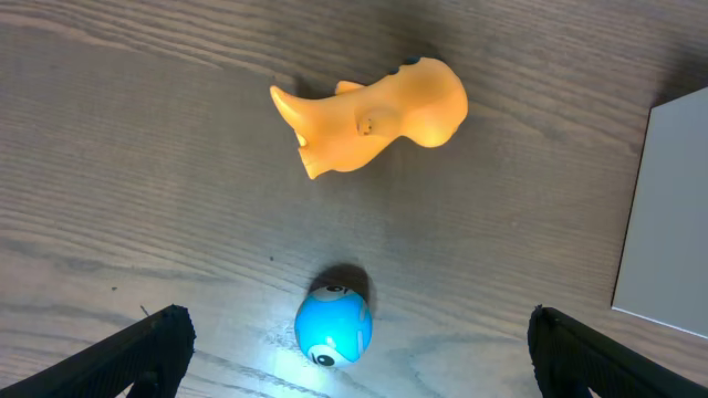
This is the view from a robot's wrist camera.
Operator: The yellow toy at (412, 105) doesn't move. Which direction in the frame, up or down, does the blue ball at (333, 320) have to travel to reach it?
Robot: up
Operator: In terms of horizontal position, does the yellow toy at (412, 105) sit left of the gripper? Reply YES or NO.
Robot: NO
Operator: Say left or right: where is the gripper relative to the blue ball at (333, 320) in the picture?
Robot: right
